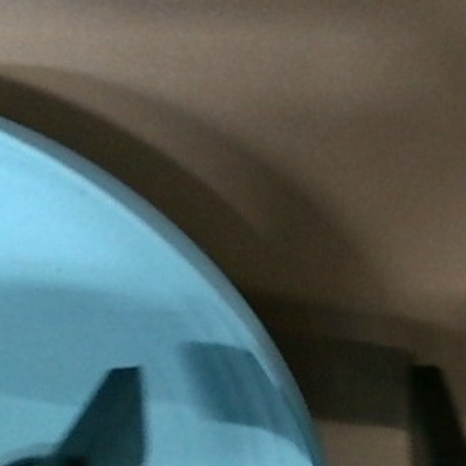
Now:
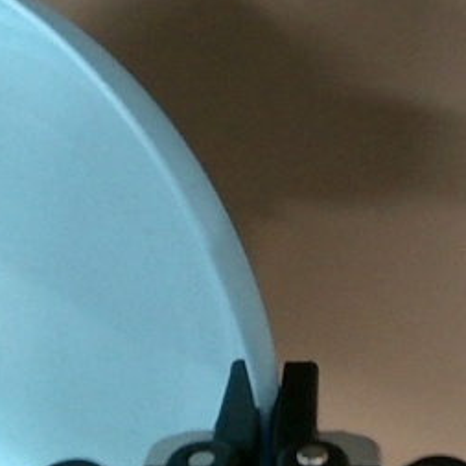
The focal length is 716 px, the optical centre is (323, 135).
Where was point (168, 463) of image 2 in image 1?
on the gripper
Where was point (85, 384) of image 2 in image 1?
out of view
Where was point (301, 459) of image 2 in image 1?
on the gripper
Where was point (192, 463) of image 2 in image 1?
on the gripper
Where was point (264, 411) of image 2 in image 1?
on the gripper
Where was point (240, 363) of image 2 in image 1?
on the gripper
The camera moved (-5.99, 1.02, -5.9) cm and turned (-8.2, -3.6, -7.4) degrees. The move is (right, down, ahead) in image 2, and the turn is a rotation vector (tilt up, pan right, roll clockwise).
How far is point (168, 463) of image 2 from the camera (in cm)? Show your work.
Match in image 1: it moves with the camera, so can't triangulate
Estimated depth ≈ 11.5 cm
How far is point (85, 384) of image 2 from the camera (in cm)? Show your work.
Match in image 1: out of view, so can't triangulate
Estimated depth ≈ 18.5 cm
